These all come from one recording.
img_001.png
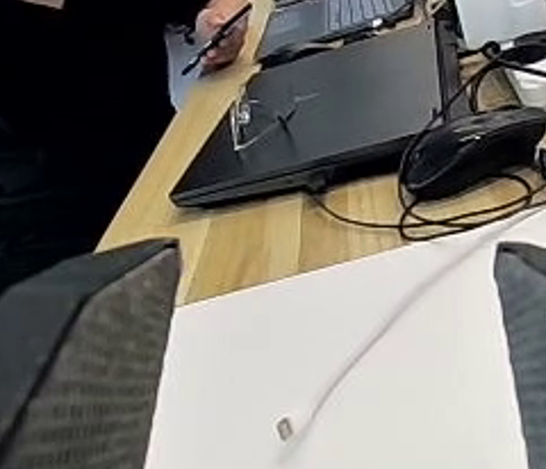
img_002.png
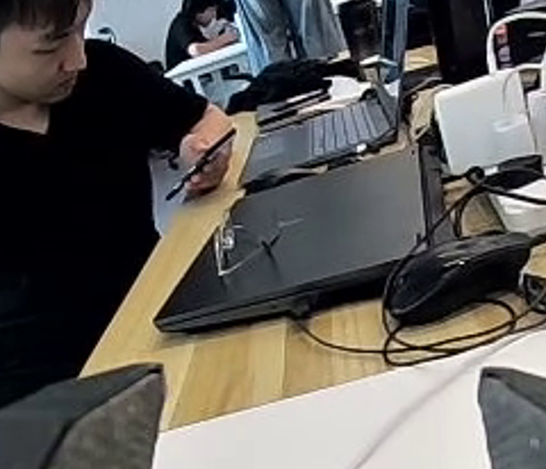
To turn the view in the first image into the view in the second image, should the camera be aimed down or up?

Up.

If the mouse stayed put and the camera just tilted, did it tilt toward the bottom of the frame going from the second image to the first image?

Yes.

